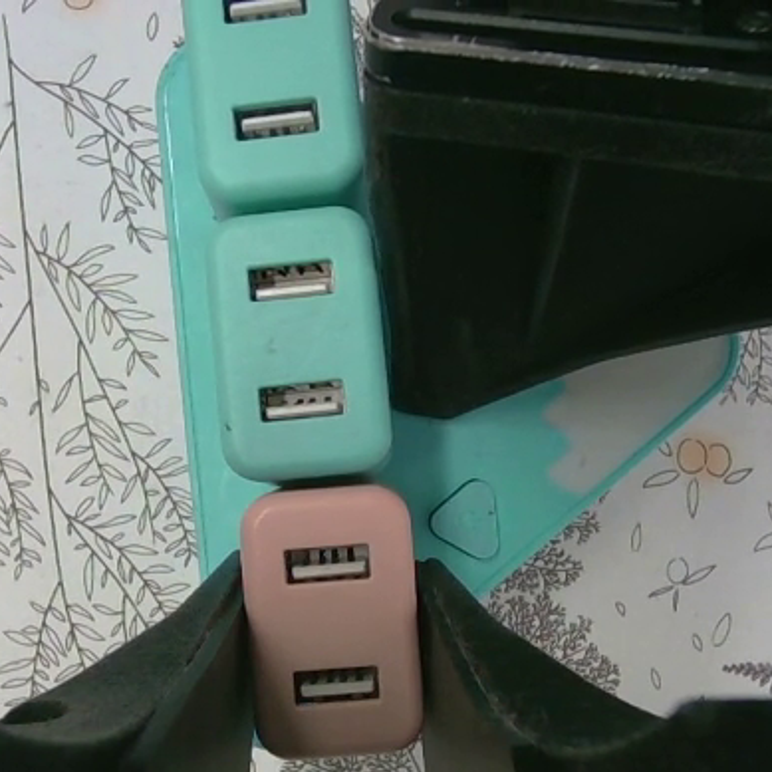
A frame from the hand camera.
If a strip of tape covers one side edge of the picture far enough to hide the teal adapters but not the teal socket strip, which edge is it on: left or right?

Left

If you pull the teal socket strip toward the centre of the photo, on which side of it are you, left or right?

Left

